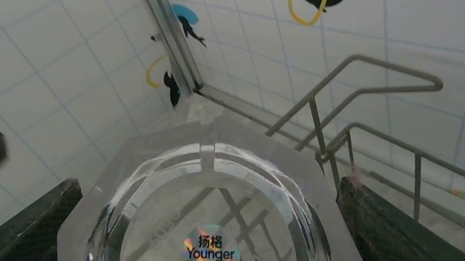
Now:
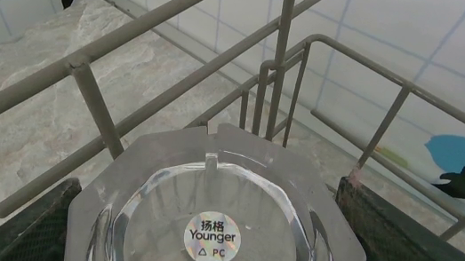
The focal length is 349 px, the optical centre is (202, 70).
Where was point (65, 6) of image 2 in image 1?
[174, 105]
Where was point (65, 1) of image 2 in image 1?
[173, 101]
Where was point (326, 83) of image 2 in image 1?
[393, 141]
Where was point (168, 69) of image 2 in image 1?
hidden
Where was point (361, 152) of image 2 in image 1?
[438, 198]
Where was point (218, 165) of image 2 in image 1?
moved
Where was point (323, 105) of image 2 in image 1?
[397, 159]
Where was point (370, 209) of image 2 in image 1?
on the gripper
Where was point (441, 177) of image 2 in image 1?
out of view
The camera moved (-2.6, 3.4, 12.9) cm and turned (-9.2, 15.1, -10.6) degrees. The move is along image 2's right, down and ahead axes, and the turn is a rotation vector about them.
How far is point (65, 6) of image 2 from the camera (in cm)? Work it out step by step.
Match in image 1: (174, 105)
Lens distortion: small
Corrected for the turn = (174, 105) rotated by (9.2, -15.1, 10.6) degrees = (77, 34)
Parallax in y = 34 - 6 = 28 px
Pixels from centre = 34 - 70 = -36 px
Depth = (focal length * move down - pixels from centre * move ahead) / parallax = (349 * 3.4 - (-36) * 12.9) / 28 = (1186.6 - (-464.4)) / 28 = 1651 / 28 = 59.0 cm
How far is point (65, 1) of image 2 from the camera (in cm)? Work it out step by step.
Match in image 1: (173, 101)
Lens distortion: small
Corrected for the turn = (173, 101) rotated by (9.2, -15.1, 10.6) degrees = (76, 30)
Parallax in y = 30 - 1 = 29 px
Pixels from centre = 30 - 70 = -40 px
Depth = (focal length * move down - pixels from centre * move ahead) / parallax = (349 * 3.4 - (-40) * 12.9) / 29 = (1186.6 - (-516)) / 29 = 1702.6 / 29 = 58.7 cm
